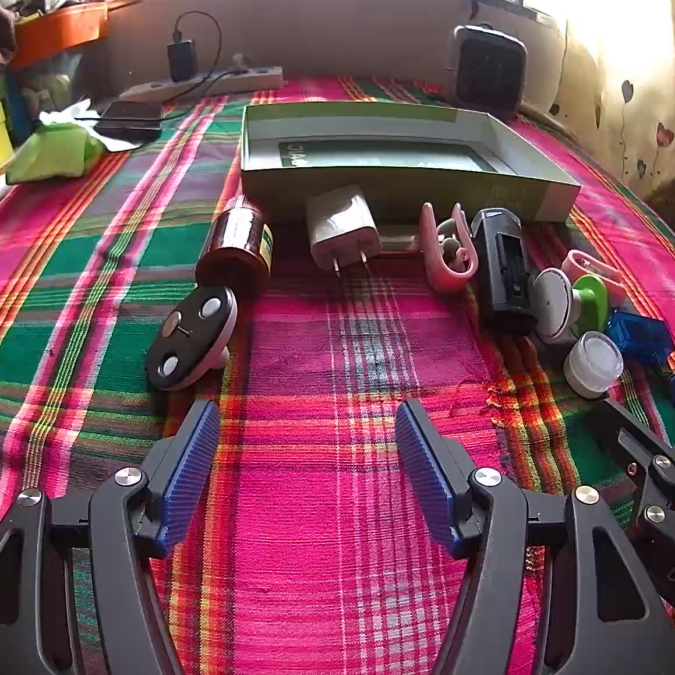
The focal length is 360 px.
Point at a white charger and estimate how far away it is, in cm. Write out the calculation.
Pixel: (346, 230)
Edges: (309, 240), (371, 216)
Size in pixels = √((371 - 309)² + (240 - 216)²) = 66 px
Actual size ≈ 3.2 cm
Distance from the camera = focal length × actual size / size in pixels = 360 × 3.2 / 66 = 17.5 cm
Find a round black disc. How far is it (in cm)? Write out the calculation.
Pixel: (191, 340)
Edges: (167, 391), (226, 286)
Size in pixels = √((226 - 167)² + (391 - 286)²) = 120 px
Actual size ≈ 4.4 cm
Distance from the camera = focal length × actual size / size in pixels = 360 × 4.4 / 120 = 13.2 cm
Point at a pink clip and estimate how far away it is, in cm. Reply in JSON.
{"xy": [448, 250], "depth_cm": 16.3}
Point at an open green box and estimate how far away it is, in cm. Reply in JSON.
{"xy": [401, 189], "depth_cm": 19.1}
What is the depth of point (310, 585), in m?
0.085
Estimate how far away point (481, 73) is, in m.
0.367
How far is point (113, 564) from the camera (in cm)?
4.6
